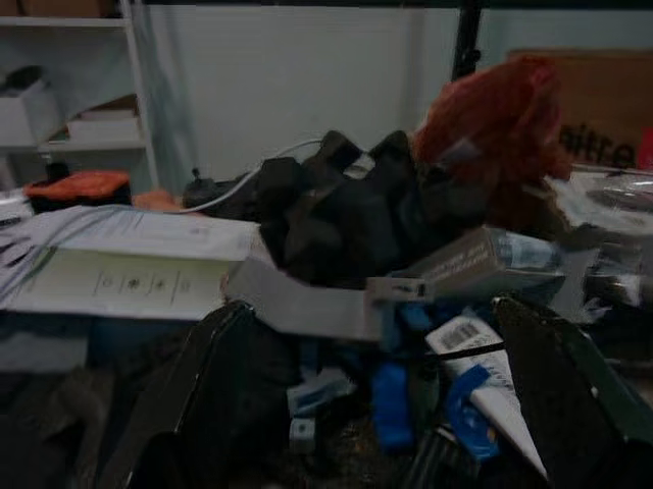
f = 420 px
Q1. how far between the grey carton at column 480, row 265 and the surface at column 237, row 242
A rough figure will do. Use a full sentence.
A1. The Euclidean distance from the grey carton at column 480, row 265 to the surface at column 237, row 242 measures 16 cm.

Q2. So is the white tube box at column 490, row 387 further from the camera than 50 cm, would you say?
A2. No.

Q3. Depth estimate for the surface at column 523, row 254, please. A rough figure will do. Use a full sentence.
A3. The camera sees the surface at column 523, row 254 at a depth of 22 cm.

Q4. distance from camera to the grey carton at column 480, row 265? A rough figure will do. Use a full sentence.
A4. The estimated depth of the grey carton at column 480, row 265 from the camera is 22 cm.

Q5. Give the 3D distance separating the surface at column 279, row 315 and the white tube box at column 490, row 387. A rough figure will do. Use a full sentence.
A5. The Euclidean distance from the surface at column 279, row 315 to the white tube box at column 490, row 387 measures 11 cm.

